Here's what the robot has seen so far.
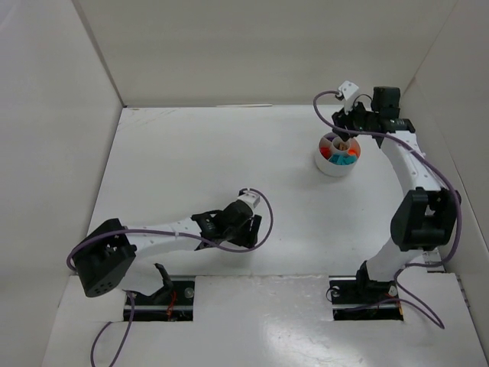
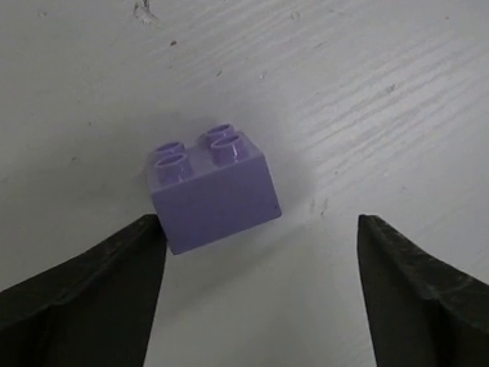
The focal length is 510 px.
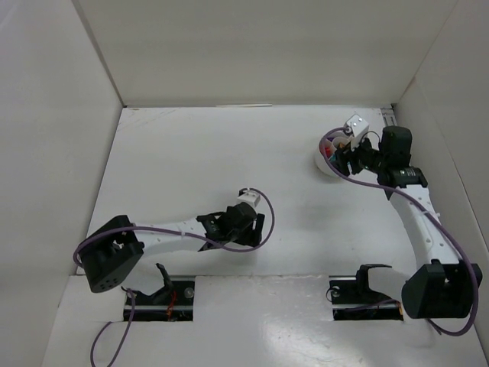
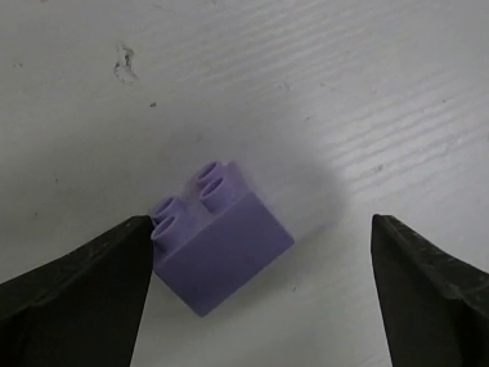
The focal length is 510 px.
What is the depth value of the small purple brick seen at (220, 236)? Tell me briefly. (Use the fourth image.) That's 134 mm.
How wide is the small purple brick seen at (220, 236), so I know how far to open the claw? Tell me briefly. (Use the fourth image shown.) Just about 34 mm.
